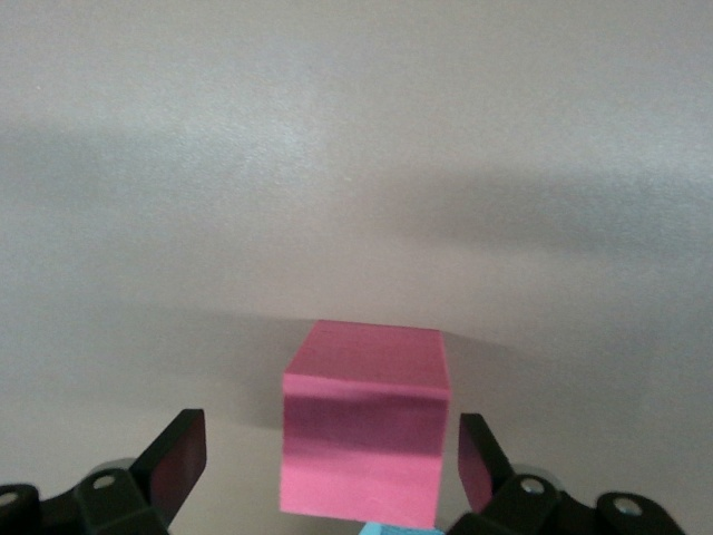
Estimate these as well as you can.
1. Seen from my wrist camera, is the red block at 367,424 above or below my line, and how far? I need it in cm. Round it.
1 centimeter up.
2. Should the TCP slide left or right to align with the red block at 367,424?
Right.
